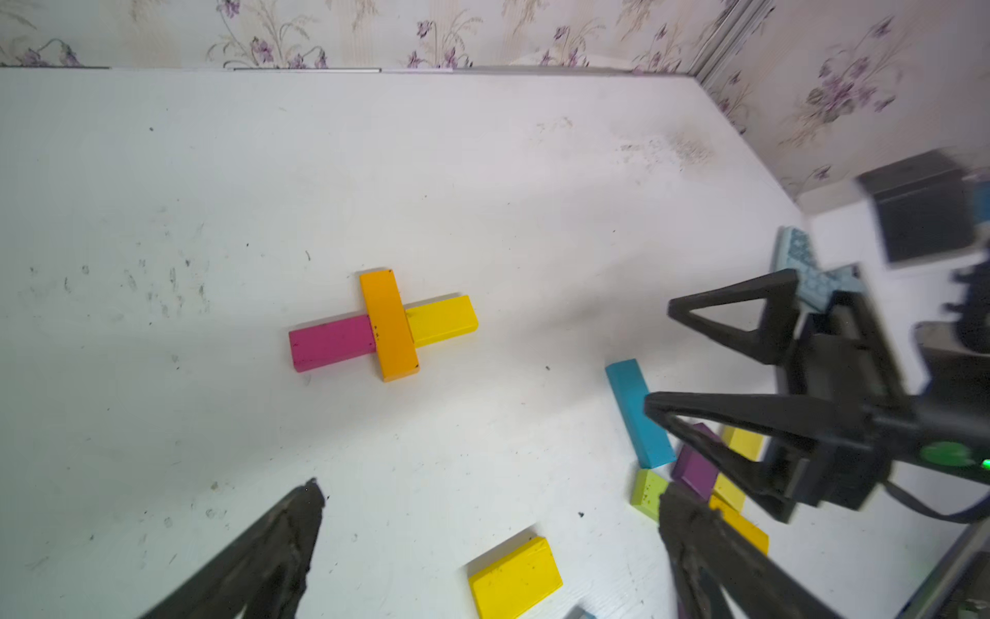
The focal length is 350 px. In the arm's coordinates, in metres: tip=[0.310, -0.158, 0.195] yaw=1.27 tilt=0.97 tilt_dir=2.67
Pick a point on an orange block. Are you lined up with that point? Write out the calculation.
Orange block: at (390, 324)
Going straight down, the gripper lands at: (427, 500)
Gap right in the picture ≈ -0.042 m
Gap up in the picture ≈ 0.123 m
Picture right, in the arm's axes = (cos(yaw), sin(yaw)) = (cos(1.27), sin(1.27)) = (0.296, 0.955)
Picture up, in the arm's axes = (-sin(yaw), cos(yaw)) = (-0.955, 0.296)
Move = gap right × picture right + gap up × picture up = -0.042 × (0.296, 0.955) + 0.123 × (-0.955, 0.296) = (-0.130, -0.004) m
Goal = tip + move = (0.310, -0.158) + (-0.130, -0.004) = (0.180, -0.162) m
Length of the move = √((-0.130)² + (-0.004)²) = 0.130 m
Lined up (within 0.02 m)? 0.130 ≥ 0.02, so no
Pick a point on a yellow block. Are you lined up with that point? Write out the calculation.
Yellow block: at (443, 319)
Going straight down, the gripper lands at: (427, 500)
Gap right in the picture ≈ 0.002 m
Gap up in the picture ≈ 0.132 m
Picture right, in the arm's axes = (cos(yaw), sin(yaw)) = (cos(1.27), sin(1.27)) = (0.296, 0.955)
Picture up, in the arm's axes = (-sin(yaw), cos(yaw)) = (-0.955, 0.296)
Move = gap right × picture right + gap up × picture up = 0.002 × (0.296, 0.955) + 0.132 × (-0.955, 0.296) = (-0.125, 0.041) m
Goal = tip + move = (0.310, -0.158) + (-0.125, 0.041) = (0.185, -0.117) m
Length of the move = √((-0.125)² + 0.041²) = 0.132 m
Lined up (within 0.02 m)? 0.132 ≥ 0.02, so no
